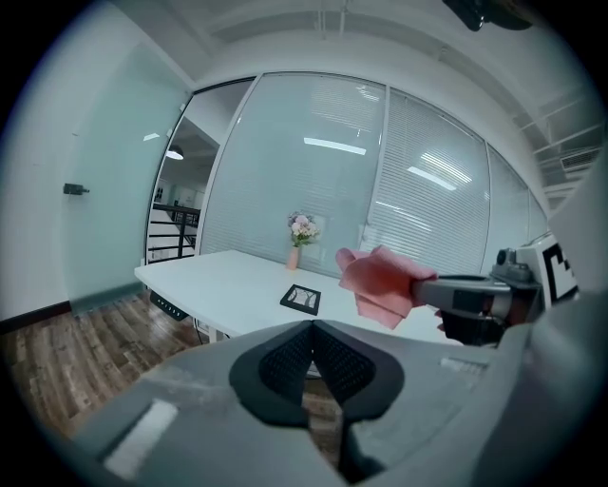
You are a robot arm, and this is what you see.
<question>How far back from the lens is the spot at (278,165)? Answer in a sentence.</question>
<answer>In camera coordinates, the spot at (278,165) has a depth of 83.4 centimetres.</answer>
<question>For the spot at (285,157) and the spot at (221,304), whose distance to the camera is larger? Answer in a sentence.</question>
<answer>From the camera's viewpoint, the farther of the spot at (285,157) and the spot at (221,304) is the spot at (285,157).</answer>
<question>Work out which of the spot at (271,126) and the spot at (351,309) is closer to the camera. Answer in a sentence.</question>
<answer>Looking at the spot at (271,126) and the spot at (351,309), the camera sits closer to the spot at (351,309).</answer>
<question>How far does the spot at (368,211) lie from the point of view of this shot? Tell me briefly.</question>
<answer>The spot at (368,211) sits 78.1 centimetres from the camera.</answer>
